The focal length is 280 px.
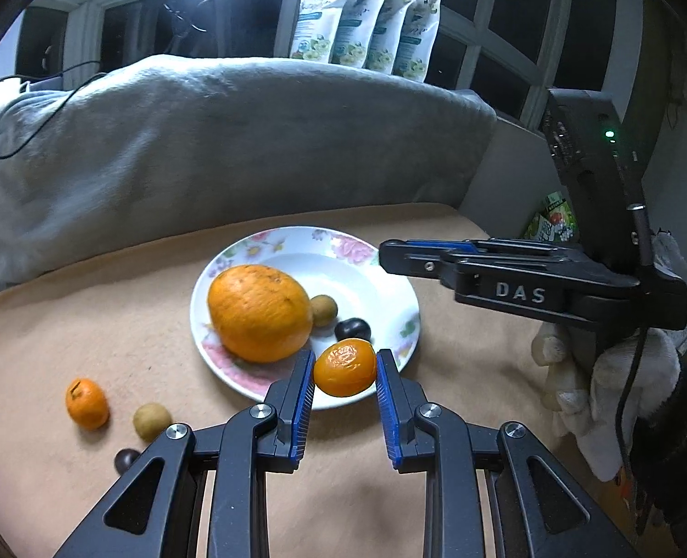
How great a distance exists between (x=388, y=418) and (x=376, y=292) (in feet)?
0.569

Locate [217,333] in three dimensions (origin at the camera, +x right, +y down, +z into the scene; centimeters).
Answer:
(-9.0, 3.9, 18.6)

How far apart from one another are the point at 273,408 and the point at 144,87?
262 millimetres

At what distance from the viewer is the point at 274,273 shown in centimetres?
18.6

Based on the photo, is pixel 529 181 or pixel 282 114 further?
pixel 529 181

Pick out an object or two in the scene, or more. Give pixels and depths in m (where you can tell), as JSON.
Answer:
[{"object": "flowered plate", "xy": [351, 247], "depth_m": 0.273}, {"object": "brownish round fruit", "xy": [152, 421], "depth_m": 0.128}, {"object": "little mandarin", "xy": [87, 403]}, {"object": "tan cloth", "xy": [121, 301], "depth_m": 0.206}, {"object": "small orange citrus", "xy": [344, 367], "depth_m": 0.107}]

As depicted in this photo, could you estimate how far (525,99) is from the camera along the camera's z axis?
1.301m

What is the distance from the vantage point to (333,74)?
0.227 m

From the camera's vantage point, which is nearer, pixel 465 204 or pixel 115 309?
pixel 115 309

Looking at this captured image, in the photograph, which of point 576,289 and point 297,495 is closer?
point 576,289

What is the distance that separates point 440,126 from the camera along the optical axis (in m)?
0.319

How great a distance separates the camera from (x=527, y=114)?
4.493 ft

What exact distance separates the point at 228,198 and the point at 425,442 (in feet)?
0.885

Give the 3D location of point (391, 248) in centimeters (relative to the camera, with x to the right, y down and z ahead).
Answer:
(2.9, -1.9, 17.1)

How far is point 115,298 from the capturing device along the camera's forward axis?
0.205 meters

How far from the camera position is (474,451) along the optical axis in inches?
2.48

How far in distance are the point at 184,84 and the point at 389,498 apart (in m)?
0.345

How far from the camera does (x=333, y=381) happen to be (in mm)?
106
